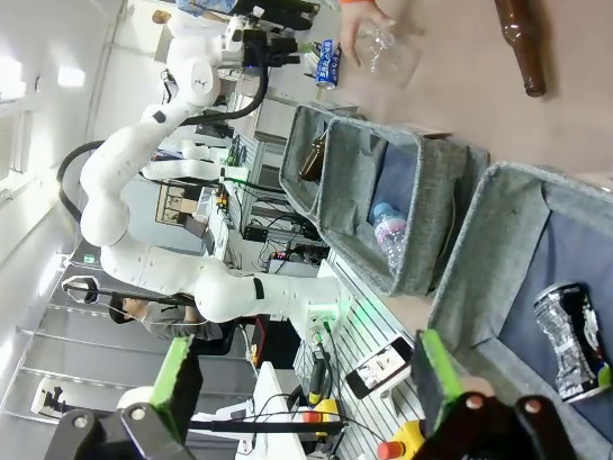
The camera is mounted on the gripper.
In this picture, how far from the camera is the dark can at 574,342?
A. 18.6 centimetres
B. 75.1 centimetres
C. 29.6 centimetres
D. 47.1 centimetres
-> C
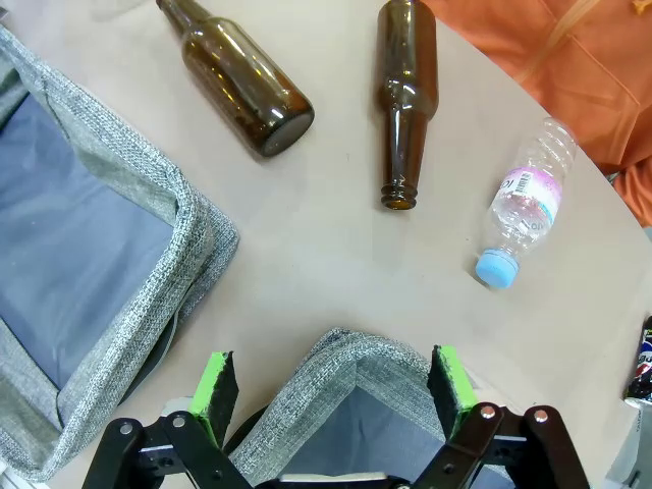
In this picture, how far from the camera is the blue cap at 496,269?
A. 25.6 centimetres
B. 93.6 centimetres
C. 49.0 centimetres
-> A
